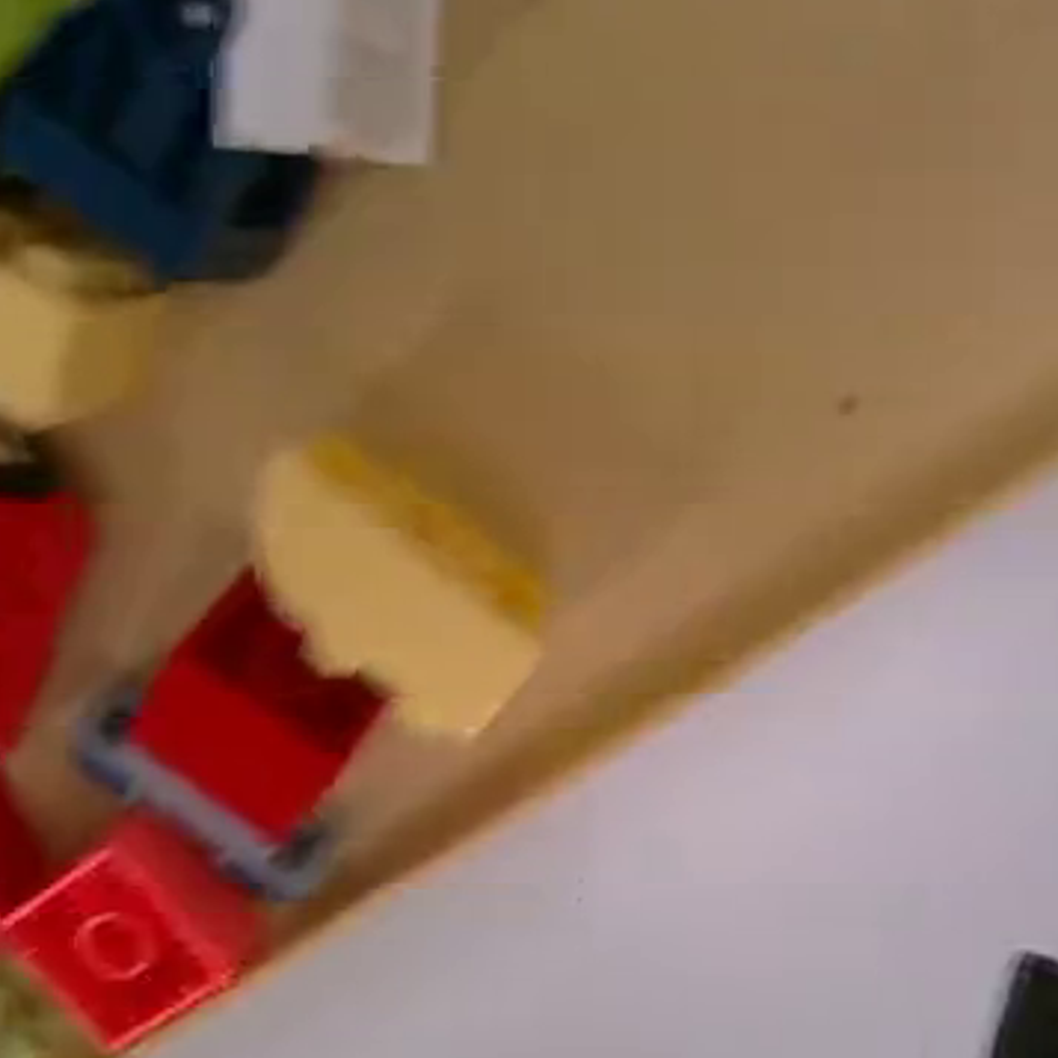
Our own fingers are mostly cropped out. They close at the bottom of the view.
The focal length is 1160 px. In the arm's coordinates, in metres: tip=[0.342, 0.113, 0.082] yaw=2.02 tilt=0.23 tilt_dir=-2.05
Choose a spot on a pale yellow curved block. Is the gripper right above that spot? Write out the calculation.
Pale yellow curved block: at (401, 591)
Going straight down, the gripper lands at: (568, 643)
Error right in the image ≈ -0.022 m
Error up in the image ≈ 0.016 m
Image right, in the arm's axes = (cos(yaw), sin(yaw)) = (cos(2.02), sin(2.02)) = (-0.434, 0.901)
Image up, in the arm's axes = (-sin(yaw), cos(yaw)) = (-0.901, -0.434)
Move = error right × image right + error up × image up = -0.022 × (-0.434, 0.901) + 0.016 × (-0.901, -0.434) = (-0.005, -0.027) m
Target = tip + move = (0.342, 0.113) + (-0.005, -0.027) = (0.337, 0.086) m
Distance to move = √((-0.005)² + (-0.027)²) = 0.027 m
Lined up (within 0.02 m)? 0.027 ≥ 0.02, so no
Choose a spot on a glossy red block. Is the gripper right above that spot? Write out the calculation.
Glossy red block: at (137, 937)
Going straight down, the gripper lands at: (568, 643)
Error right in the image ≈ -0.075 m
Error up in the image ≈ -0.053 m
Image right, in the arm's axes = (cos(yaw), sin(yaw)) = (cos(2.02), sin(2.02)) = (-0.434, 0.901)
Image up, in the arm's axes = (-sin(yaw), cos(yaw)) = (-0.901, -0.434)
Move = error right × image right + error up × image up = -0.075 × (-0.434, 0.901) + (-0.053) × (-0.901, -0.434) = (0.080, -0.045) m
Target = tip + move = (0.342, 0.113) + (0.080, -0.045) = (0.422, 0.068) m
Distance to move = √(0.080² + (-0.045)²) = 0.092 m
Lined up (within 0.02 m)? 0.092 ≥ 0.02, so no
